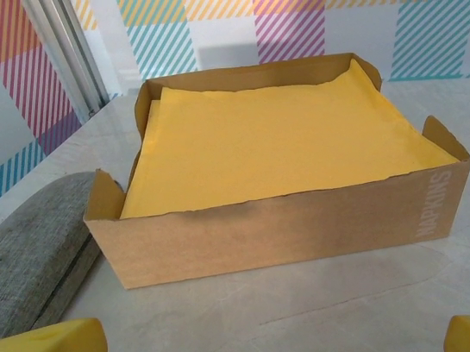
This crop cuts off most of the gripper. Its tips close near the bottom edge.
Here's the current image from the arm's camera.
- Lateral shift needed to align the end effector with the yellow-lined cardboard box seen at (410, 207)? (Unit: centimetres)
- right 7.8 centimetres
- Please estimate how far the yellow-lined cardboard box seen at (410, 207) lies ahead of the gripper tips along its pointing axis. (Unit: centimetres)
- 10.3 centimetres
